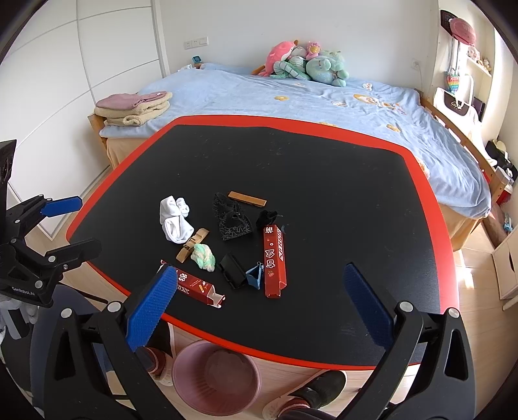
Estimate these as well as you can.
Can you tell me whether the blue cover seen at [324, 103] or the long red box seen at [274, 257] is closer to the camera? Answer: long red box
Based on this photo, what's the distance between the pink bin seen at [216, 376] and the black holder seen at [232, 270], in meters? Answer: 0.503
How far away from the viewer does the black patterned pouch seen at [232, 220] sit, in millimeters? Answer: 241
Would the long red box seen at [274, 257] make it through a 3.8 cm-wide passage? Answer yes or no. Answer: Yes
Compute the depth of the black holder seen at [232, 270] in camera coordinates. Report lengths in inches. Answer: 8.7
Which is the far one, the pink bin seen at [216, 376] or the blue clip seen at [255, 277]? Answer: pink bin
